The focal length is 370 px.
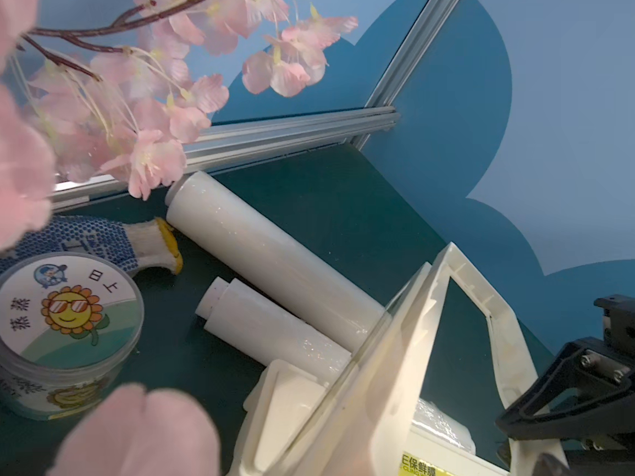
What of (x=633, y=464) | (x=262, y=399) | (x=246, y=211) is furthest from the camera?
(x=246, y=211)

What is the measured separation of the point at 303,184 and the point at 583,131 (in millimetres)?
463

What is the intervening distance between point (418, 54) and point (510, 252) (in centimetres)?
38.6

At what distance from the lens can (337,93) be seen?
62.7 centimetres

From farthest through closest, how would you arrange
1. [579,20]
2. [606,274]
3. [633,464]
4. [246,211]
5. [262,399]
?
[606,274], [579,20], [246,211], [262,399], [633,464]

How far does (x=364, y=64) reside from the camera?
0.625m

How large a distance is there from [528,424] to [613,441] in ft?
0.127

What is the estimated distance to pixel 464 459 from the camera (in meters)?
0.315

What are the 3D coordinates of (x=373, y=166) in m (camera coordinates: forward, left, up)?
(0.745, -0.116, 0.132)

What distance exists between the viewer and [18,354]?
0.698ft

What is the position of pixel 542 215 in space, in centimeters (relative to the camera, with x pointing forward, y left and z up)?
(64.0, -40.8, 3.7)

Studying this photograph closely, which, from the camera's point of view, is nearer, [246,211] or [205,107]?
[205,107]

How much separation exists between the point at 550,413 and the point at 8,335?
0.298 meters

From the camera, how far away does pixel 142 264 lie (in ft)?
1.154

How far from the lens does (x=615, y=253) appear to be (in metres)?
0.595

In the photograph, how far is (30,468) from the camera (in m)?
0.247

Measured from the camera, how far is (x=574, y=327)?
2.161 ft

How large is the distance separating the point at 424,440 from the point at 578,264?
1.672ft

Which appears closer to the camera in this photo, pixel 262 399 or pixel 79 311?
pixel 79 311

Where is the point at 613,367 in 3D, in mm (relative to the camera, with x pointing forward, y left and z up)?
(178, -154, -63)

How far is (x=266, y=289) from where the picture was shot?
0.397 meters

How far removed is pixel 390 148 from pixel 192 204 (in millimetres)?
489

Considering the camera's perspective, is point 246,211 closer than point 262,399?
No
